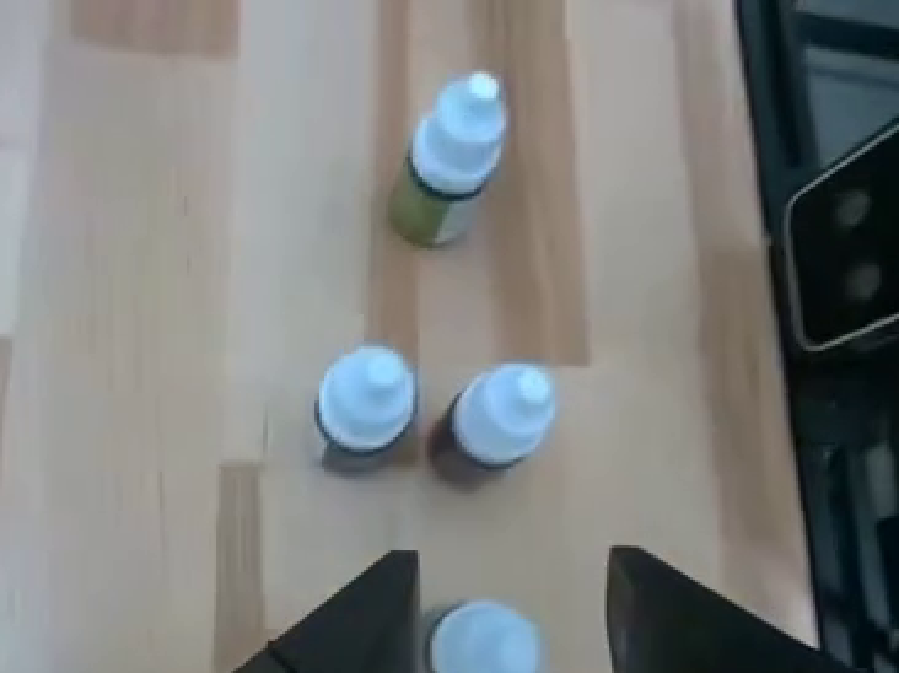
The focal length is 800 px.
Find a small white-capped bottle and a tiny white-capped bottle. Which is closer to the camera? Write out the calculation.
Small white-capped bottle: at (455, 146), depth ≈ 16.0 cm
Tiny white-capped bottle: at (369, 396), depth ≈ 13.8 cm
Depths: 13.8 < 16.0
Closer to the camera: tiny white-capped bottle
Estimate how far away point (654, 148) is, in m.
0.216
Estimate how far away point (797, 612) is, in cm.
19.5
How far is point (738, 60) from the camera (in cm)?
23.0
